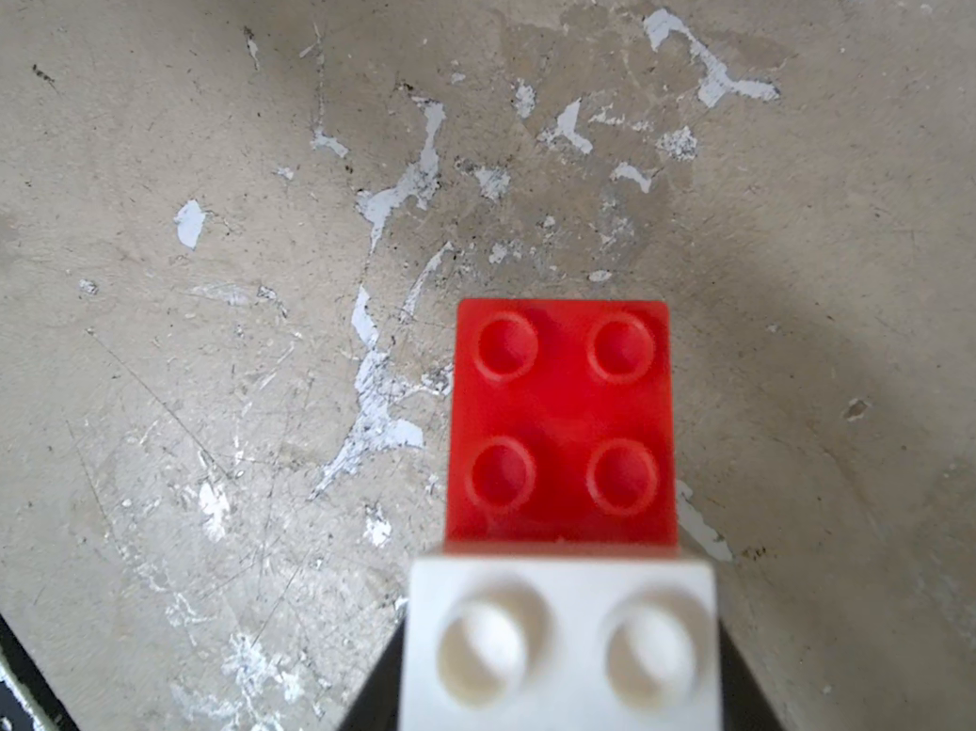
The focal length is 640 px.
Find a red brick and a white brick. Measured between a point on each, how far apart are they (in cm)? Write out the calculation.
Red brick: pixel (565, 425), depth: about 8.9 cm
White brick: pixel (561, 701), depth: about 6.3 cm
Gap across the image: about 2.0 cm
Depth gap = 8.9 - 6.3 = 2.6 cm
Total distance = sqrt(gap across the image^2 + depth gap^2) = sqrt(2.0^2 + 2.6^2) = 3.3 cm
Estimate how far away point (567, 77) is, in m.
0.256
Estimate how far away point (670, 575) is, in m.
0.067
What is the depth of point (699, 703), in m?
0.062
